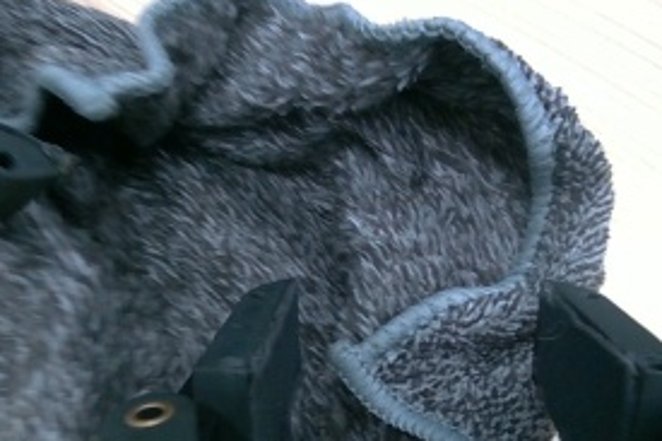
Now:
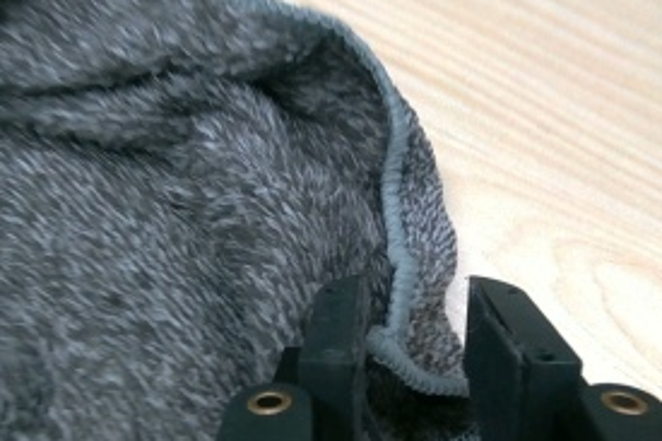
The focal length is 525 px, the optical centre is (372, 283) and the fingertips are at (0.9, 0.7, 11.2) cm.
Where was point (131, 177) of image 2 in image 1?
[282, 185]
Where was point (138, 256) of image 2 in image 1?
[303, 263]
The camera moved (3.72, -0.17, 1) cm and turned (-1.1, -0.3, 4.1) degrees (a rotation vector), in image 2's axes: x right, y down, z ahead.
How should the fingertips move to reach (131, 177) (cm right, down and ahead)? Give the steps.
Match in image 1: (282, 185)
Lens distortion: small
With the camera's turn undone = (282, 185) rotated by (1.1, 0.3, -4.1) degrees = (277, 181)
Disparity in x = 277 − 131 = 146 px
Pixels from centre = 277 − 372 = -95 px
Depth = (focal length × move right − pixels from centre × move ahead) / disparity = (525 × 3.72 − (-95) × 1) / 146 = (1953 − (-95)) / 146 = 2048 / 146 = 14.0 cm
Right of the camera = (x − centre x) × depth / focal length = (131 − 372) × 14.0 / 525 = -6.4 cm
Down from the camera = (y − centre y) × depth / focal length = (177 − 283) × 14.0 / 525 = -2.8 cm
From the fingertips = (right, down, depth) − fingertips = (-6.4, -2.8, 14.0) − (0.9, 0.7, 11.2) = (-7.3, -3.5, 2.8) cm
Is that point where the fingertips would close? no
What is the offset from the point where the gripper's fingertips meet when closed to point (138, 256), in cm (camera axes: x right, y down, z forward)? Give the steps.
Match in image 1: (303, 263)
Lens distortion: small
With the camera's turn undone = (303, 263) rotated by (1.1, 0.3, -4.1) degrees = (304, 258)
Disparity in x = 304 − 138 = 166 px
Pixels from centre = 304 − 372 = -68 px
Depth = (focal length × move right − pixels from centre × move ahead) / disparity = (525 × 3.72 − (-68) × 1) / 166 = (1953 − (-68)) / 166 = 2021 / 166 = 12.2 cm
Right of the camera = (x − centre x) × depth / focal length = (138 − 372) × 12.2 / 525 = -5.4 cm
Down from the camera = (y − centre y) × depth / focal length = (256 − 283) × 12.2 / 525 = -0.6 cm
From the fingertips = (right, down, depth) − fingertips = (-5.4, -0.6, 12.2) − (0.9, 0.7, 11.2) = (-6.3, -1.3, 1.0) cm
Is that point where the fingertips would close? no
